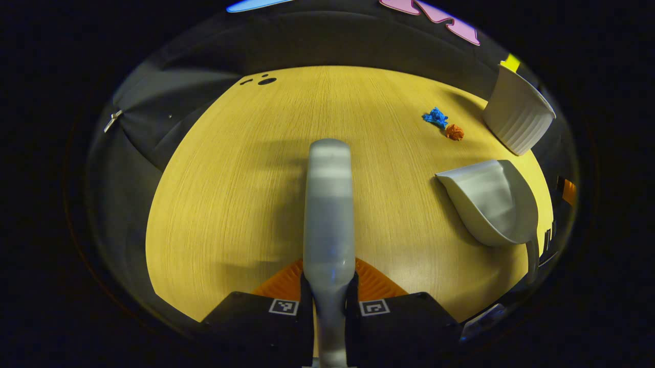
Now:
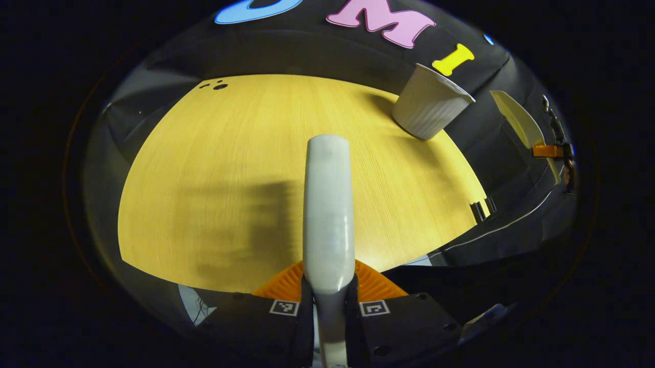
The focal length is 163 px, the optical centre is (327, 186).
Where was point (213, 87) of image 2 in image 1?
[257, 82]
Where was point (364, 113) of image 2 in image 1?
[450, 117]
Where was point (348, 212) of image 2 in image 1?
moved
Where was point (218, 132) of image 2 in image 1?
[273, 140]
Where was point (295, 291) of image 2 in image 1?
on the gripper
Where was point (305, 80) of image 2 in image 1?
[374, 73]
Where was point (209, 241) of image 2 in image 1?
hidden
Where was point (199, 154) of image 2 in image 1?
[245, 173]
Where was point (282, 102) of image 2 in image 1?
[357, 99]
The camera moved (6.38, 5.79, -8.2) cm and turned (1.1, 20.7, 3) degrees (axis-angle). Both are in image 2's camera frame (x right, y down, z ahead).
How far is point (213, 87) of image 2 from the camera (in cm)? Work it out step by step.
Match in image 1: (257, 82)
Lens distortion: too large to triangulate
Depth by eye ≈ 34.4 cm
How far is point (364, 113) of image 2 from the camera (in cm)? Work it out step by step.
Match in image 1: (450, 117)
Lens distortion: too large to triangulate
Depth by eye ≈ 42.1 cm
